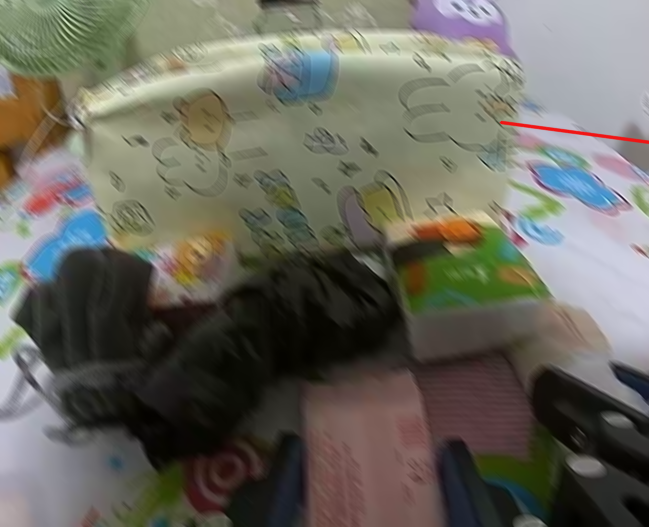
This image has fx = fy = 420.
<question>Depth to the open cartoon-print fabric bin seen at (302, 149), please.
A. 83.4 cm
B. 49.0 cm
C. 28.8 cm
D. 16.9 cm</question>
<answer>D. 16.9 cm</answer>
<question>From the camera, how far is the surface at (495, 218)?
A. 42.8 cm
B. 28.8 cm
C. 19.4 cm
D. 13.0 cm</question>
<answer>C. 19.4 cm</answer>
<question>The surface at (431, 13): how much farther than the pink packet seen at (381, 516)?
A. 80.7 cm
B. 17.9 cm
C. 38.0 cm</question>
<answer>C. 38.0 cm</answer>
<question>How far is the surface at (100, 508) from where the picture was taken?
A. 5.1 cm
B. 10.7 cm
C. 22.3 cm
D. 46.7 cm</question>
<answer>B. 10.7 cm</answer>
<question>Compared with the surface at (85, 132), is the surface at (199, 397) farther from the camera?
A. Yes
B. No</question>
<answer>B. No</answer>
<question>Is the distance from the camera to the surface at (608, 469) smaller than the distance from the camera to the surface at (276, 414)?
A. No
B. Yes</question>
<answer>B. Yes</answer>
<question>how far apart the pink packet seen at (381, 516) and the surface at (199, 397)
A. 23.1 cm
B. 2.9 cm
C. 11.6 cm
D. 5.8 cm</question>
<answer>D. 5.8 cm</answer>
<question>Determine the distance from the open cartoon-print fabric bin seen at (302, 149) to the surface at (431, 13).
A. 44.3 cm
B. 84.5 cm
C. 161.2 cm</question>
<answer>A. 44.3 cm</answer>
